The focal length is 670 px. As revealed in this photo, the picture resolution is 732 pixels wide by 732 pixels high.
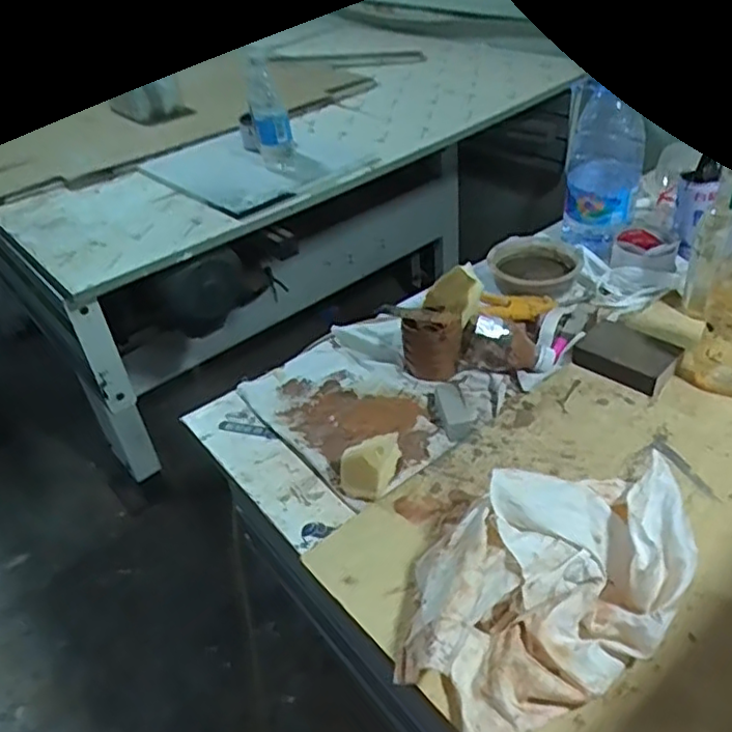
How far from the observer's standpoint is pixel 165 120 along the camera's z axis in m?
1.322

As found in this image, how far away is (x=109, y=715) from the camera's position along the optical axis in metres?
1.441

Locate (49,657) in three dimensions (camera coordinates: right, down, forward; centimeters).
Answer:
(-74.8, 68.9, 158.5)

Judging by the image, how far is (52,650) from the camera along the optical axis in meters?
1.601

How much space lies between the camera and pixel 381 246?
1.837 m

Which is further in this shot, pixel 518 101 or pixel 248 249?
pixel 518 101

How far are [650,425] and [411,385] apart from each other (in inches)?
10.15

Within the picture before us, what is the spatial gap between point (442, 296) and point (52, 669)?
1.367 meters

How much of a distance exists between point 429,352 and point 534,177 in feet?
4.338

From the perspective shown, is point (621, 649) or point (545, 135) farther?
point (545, 135)

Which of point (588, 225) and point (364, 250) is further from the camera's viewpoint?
point (364, 250)

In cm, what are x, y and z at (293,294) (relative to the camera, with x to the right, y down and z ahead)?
(-17.6, -17.4, 164.1)

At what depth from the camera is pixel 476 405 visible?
0.740m

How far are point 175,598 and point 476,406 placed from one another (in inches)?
47.24

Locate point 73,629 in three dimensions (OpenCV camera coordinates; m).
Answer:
(-0.725, 0.654, 1.662)

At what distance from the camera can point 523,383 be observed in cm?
75.3

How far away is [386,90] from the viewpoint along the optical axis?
5.084 ft

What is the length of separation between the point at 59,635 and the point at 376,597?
1.399 m

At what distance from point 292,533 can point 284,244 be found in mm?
672

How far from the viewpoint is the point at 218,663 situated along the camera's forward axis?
1.448m

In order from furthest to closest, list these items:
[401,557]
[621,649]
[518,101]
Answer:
1. [518,101]
2. [401,557]
3. [621,649]

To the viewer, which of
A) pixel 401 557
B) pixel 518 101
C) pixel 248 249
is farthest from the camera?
pixel 518 101

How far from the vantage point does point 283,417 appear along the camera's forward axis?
748 mm
